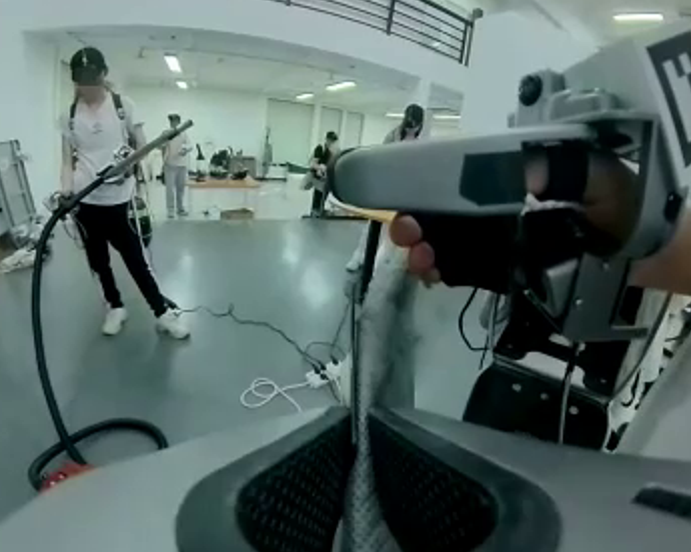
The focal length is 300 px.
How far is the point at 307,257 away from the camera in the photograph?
10.125 feet

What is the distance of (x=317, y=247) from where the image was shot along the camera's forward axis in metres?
3.40

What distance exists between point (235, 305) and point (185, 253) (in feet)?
3.76

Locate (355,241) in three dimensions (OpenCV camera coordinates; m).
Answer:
(0.124, -0.439, 3.742)

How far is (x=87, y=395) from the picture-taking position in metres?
1.15

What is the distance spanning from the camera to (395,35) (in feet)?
12.08

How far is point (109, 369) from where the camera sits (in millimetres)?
1333

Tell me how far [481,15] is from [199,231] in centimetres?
587.6

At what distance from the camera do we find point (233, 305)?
209.2 centimetres

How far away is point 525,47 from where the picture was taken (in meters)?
3.48

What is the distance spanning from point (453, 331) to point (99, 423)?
2.17 meters

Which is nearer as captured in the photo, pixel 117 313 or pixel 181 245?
pixel 117 313

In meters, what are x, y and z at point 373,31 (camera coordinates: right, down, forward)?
(0.373, -3.475, 3.532)

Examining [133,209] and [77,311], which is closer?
[133,209]

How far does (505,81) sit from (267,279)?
4.63 metres

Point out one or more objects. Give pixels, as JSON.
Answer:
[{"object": "vacuum", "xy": [67, 469]}]

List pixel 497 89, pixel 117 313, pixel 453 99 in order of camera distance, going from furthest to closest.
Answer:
pixel 453 99 > pixel 497 89 > pixel 117 313

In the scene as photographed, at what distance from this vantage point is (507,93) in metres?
3.89
